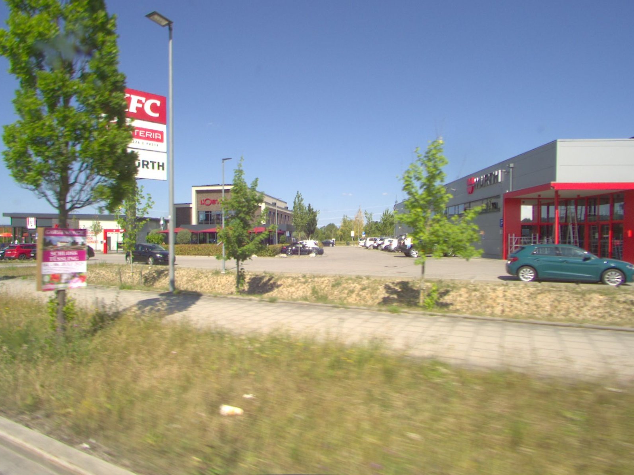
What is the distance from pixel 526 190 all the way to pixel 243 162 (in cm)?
1802

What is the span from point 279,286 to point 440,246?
27.5 ft

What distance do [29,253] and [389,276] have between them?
37.7 metres

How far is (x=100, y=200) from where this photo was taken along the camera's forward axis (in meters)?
5.48

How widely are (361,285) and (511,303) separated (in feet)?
17.9

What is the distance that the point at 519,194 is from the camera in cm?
2518

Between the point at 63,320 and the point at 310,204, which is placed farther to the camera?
the point at 310,204

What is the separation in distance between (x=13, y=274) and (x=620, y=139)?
31.7 metres

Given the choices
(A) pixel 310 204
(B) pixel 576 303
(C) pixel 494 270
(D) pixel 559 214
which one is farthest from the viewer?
(A) pixel 310 204

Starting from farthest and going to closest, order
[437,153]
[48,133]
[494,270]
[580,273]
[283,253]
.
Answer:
1. [283,253]
2. [494,270]
3. [580,273]
4. [437,153]
5. [48,133]

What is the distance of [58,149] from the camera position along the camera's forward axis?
486 cm

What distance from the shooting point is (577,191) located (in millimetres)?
22901

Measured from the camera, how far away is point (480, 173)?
106 ft

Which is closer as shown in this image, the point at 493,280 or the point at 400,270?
the point at 493,280

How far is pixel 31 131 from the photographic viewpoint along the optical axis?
15.5 feet

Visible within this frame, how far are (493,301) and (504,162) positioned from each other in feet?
59.6

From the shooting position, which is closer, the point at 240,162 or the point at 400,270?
the point at 240,162

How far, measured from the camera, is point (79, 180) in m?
5.51

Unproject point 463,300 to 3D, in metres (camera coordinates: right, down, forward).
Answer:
(5.10, 2.12, 13.89)

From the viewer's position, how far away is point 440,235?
11245 mm

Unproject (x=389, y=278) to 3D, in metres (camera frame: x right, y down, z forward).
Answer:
(3.09, 1.72, 16.94)

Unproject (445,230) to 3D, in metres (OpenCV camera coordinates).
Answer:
(3.61, -0.18, 11.20)

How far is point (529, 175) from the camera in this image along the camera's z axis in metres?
25.4
